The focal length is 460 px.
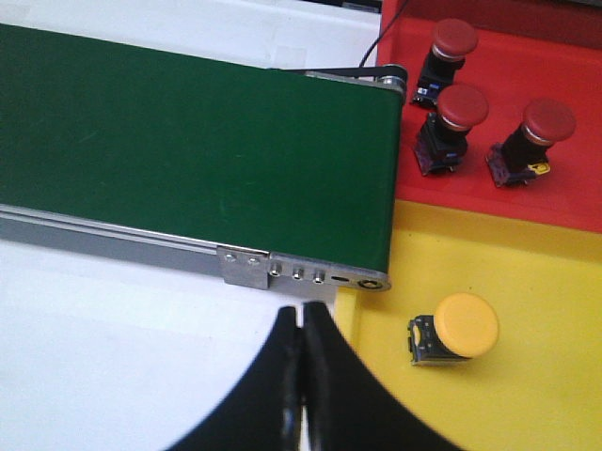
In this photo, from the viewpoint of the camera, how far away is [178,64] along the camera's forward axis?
35.5 cm

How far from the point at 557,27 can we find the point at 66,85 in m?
0.46

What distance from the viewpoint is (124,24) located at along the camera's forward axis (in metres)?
0.47

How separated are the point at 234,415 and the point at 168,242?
0.24m

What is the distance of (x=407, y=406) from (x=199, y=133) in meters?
0.24

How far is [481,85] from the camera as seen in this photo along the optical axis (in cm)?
45.3

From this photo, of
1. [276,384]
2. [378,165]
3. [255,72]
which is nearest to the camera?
[276,384]

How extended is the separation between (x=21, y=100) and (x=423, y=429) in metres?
0.36

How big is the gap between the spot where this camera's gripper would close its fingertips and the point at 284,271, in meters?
0.18

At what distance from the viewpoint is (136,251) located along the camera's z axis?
36.3 cm

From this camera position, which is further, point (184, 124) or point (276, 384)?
point (184, 124)

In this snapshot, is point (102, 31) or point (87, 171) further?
point (102, 31)

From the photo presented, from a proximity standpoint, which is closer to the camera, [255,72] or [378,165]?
[378,165]

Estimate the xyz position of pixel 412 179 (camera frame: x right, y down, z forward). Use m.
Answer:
(0.099, -0.030, 0.400)

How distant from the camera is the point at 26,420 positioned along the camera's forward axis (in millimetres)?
306

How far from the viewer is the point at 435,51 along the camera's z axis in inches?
15.00

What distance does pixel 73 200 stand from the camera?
30.0 centimetres

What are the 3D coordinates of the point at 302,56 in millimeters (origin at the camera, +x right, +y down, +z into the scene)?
(4, -157, 461)

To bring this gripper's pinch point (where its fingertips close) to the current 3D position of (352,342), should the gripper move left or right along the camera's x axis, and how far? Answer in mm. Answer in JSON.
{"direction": "right", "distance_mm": 34}

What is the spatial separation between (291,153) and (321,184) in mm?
32

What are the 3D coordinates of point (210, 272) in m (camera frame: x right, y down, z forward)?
(-0.068, 0.045, 0.358)

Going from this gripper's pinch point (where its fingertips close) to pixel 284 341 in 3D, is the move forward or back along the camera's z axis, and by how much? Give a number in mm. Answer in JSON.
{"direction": "back", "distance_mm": 23}

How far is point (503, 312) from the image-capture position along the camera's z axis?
353 mm

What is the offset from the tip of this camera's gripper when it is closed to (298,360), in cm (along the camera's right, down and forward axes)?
(-0.3, -0.4, -2.9)

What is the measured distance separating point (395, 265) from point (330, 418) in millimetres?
306

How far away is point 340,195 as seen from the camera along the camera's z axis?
1.029ft

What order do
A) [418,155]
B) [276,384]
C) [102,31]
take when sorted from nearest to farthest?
1. [276,384]
2. [418,155]
3. [102,31]
